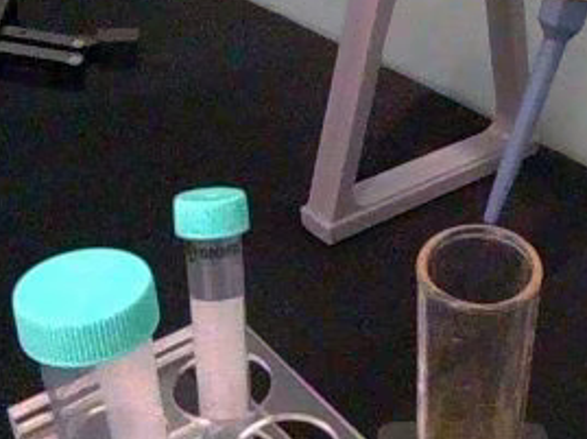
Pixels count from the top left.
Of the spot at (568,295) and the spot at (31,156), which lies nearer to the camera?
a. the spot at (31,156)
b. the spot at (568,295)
b
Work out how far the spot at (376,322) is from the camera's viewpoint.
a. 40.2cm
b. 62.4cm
a
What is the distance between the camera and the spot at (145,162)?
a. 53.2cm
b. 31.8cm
a
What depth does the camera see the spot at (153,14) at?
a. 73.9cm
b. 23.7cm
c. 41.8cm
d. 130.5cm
a
